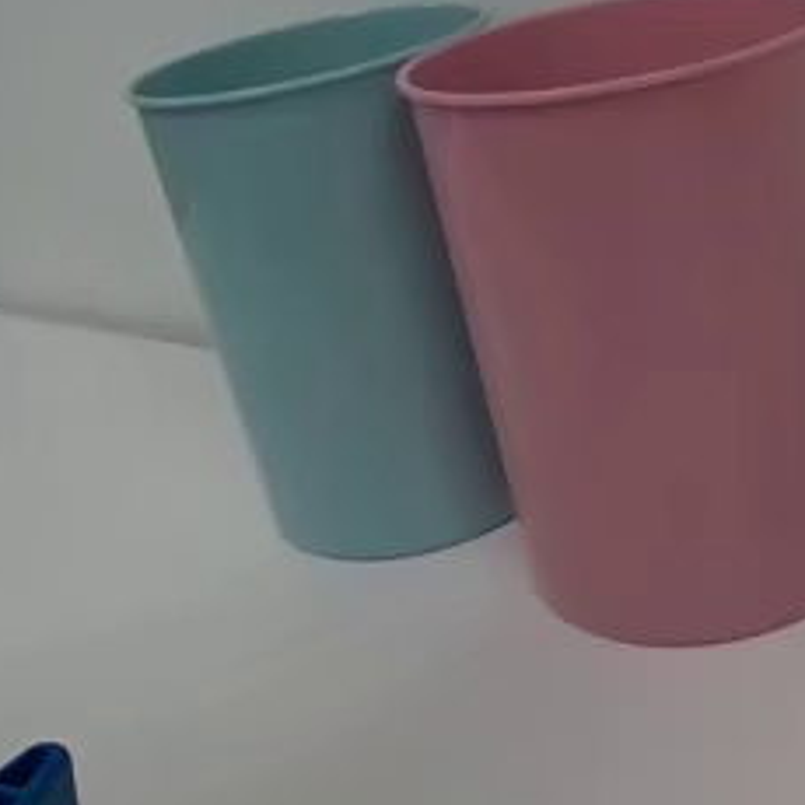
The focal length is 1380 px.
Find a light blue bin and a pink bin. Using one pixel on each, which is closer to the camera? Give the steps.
Light blue bin: at (302, 204), depth ≈ 55.7 cm
Pink bin: at (652, 267), depth ≈ 46.6 cm
Comparison: 46.6 < 55.7
Closer: pink bin
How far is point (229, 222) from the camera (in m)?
0.569
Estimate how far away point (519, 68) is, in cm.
57.2
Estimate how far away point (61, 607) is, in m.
0.645
